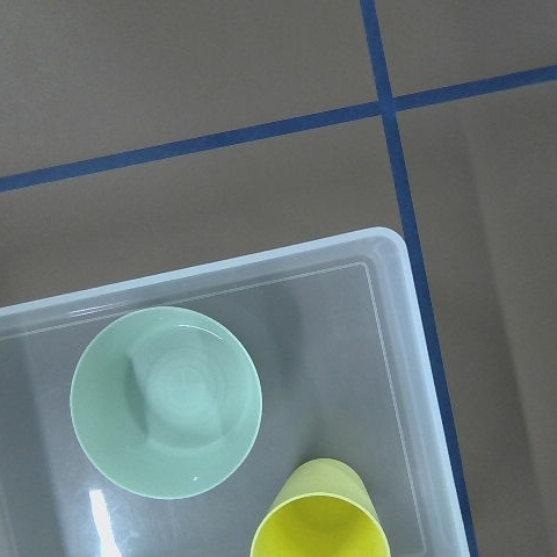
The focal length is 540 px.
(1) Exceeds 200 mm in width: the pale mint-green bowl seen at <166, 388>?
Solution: no
